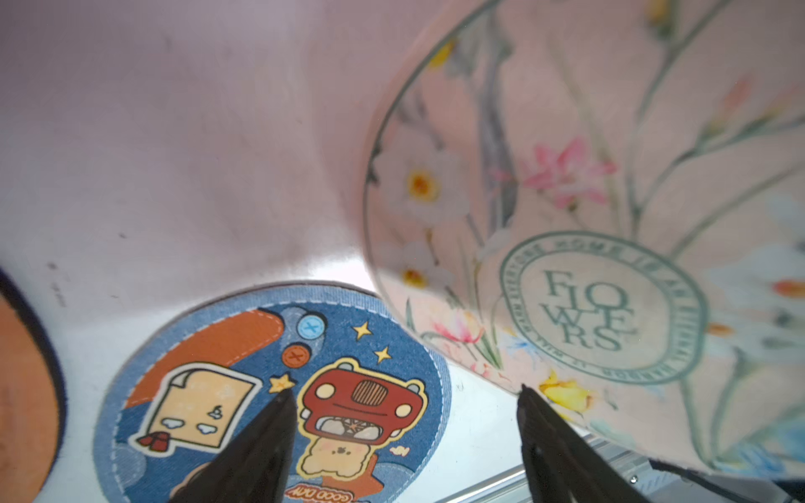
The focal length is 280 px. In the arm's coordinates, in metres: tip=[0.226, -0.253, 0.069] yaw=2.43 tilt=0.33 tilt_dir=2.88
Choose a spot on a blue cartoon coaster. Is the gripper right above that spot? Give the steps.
Blue cartoon coaster: at (317, 339)
Where the gripper would land: (370, 316)
Error right in the picture ≈ -0.028 m
Error up in the picture ≈ -0.008 m
Picture right, in the arm's axes = (cos(yaw), sin(yaw)) = (cos(2.43), sin(2.43)) = (-0.757, 0.653)
Picture up, in the arm's axes = (-sin(yaw), cos(yaw)) = (-0.653, -0.757)
Move = error right × picture right + error up × picture up = -0.028 × (-0.757, 0.653) + (-0.008) × (-0.653, -0.757) = (0.026, -0.012) m
New position = tip + move = (0.226, -0.253) + (0.026, -0.012) = (0.252, -0.265) m
Distance to move = √(0.026² + (-0.012)²) = 0.029 m
Lined up (within 0.02 m)? 0.029 ≥ 0.02, so no
